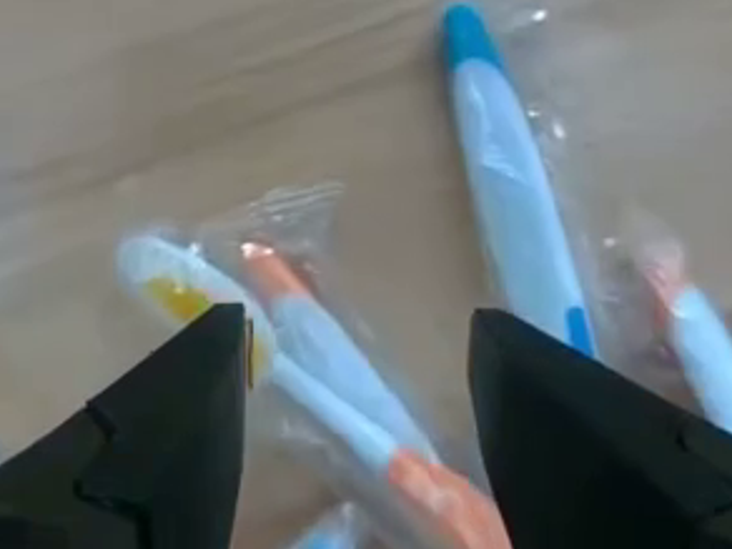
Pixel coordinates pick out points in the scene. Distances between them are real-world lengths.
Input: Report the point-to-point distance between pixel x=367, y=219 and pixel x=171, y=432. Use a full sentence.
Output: The distance separating pixel x=367, y=219 and pixel x=171, y=432 is roughly 9.4 cm.
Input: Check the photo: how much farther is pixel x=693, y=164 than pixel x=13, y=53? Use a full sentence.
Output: Compared with pixel x=13, y=53, pixel x=693, y=164 is farther from the lens by 2.4 cm.
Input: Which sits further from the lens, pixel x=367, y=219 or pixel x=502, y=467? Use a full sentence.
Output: Of pixel x=502, y=467 and pixel x=367, y=219, the more remote from the camera is pixel x=367, y=219.
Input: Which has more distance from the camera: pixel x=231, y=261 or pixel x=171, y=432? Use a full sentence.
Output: Of the pair pixel x=171, y=432 and pixel x=231, y=261, the one farther out is pixel x=231, y=261.
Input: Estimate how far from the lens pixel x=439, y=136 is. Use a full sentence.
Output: Pixel x=439, y=136 sits 15.7 cm from the camera.
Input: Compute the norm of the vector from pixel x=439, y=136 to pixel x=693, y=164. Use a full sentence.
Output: As the crow flies, pixel x=439, y=136 to pixel x=693, y=164 is 5.1 cm.
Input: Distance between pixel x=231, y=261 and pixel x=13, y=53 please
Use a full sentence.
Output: Between pixel x=231, y=261 and pixel x=13, y=53, the distance is 5.7 cm.
